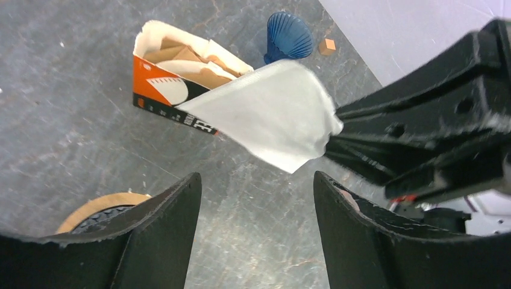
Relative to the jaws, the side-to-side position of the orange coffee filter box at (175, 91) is 10.3 cm to the left.
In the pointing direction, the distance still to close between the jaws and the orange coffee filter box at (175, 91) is 18.0 cm.
